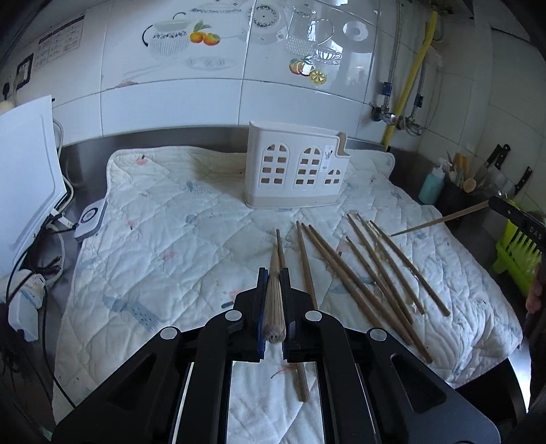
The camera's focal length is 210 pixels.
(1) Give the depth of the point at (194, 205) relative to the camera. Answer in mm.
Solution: 350
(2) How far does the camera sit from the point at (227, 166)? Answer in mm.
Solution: 443
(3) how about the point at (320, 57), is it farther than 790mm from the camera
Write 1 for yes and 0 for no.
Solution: 0
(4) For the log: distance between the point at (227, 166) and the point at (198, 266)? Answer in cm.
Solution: 26.4
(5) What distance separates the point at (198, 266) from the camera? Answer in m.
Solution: 0.246
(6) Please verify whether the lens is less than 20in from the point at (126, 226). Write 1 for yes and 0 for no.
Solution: 1
